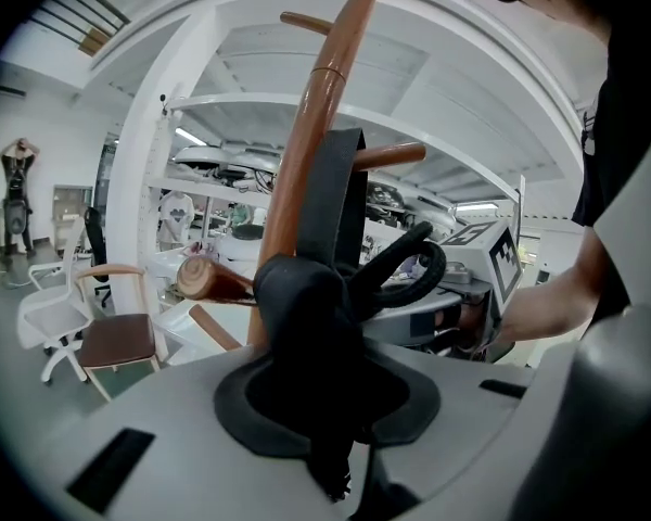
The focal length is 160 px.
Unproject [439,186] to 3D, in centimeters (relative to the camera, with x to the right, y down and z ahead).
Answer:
(86.4, -55.9, 102.3)

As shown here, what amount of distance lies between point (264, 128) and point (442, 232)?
1.130 m

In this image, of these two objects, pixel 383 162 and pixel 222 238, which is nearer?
pixel 383 162

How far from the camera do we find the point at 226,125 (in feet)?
2.556

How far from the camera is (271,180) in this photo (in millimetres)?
707

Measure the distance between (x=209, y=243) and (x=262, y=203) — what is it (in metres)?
0.631

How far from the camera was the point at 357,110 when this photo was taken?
516 millimetres

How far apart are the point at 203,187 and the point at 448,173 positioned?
1.266 meters

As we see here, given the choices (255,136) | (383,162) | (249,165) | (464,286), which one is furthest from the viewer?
(255,136)

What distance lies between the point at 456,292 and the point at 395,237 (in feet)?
1.663

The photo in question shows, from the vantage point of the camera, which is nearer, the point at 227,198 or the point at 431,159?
the point at 227,198

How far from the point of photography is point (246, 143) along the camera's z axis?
1.096 metres

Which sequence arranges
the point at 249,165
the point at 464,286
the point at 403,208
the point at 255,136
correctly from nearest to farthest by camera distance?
the point at 464,286
the point at 249,165
the point at 403,208
the point at 255,136

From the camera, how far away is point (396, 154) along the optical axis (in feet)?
0.327

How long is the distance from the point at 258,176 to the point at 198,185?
27.1 centimetres

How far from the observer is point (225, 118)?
0.684m

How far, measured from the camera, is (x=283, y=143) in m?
1.047

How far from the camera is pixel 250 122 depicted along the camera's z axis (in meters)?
0.725

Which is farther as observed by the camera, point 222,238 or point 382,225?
point 222,238

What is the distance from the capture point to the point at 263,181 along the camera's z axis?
0.653 meters

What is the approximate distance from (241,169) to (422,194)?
4.407ft

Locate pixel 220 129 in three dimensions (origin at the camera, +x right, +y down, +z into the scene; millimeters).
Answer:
(-739, -923, 848)

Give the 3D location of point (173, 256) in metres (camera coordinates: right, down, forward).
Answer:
(-0.983, -0.021, 0.830)
